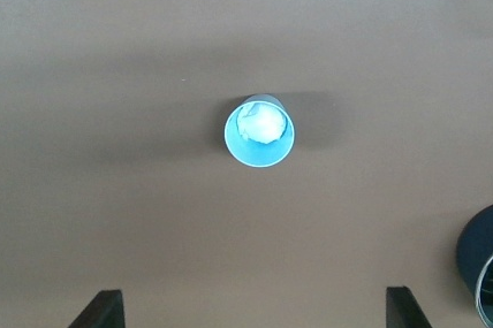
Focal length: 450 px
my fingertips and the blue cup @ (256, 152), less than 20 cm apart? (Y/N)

N

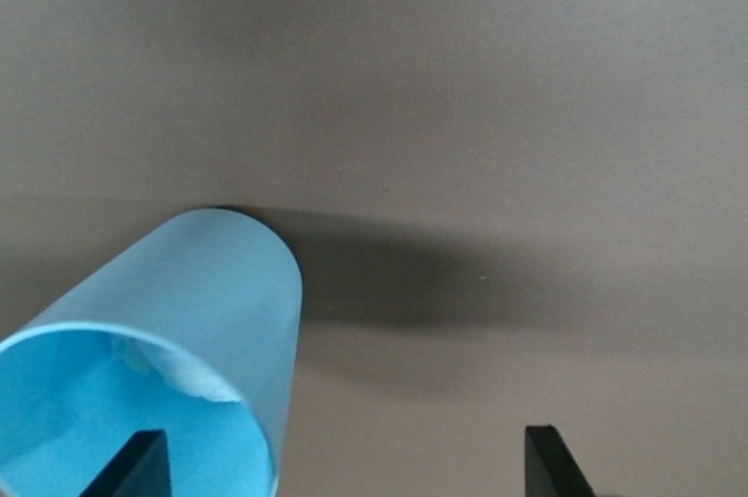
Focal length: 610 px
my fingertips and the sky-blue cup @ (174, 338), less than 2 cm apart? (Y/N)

N

